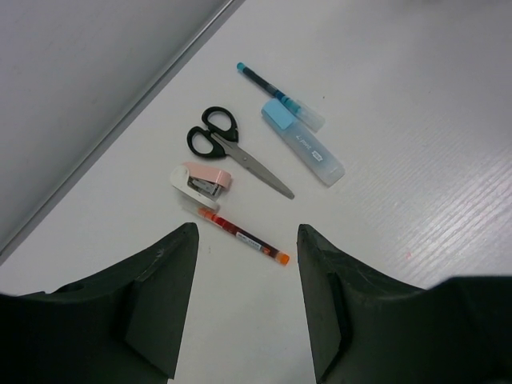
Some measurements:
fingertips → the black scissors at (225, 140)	22.4 cm
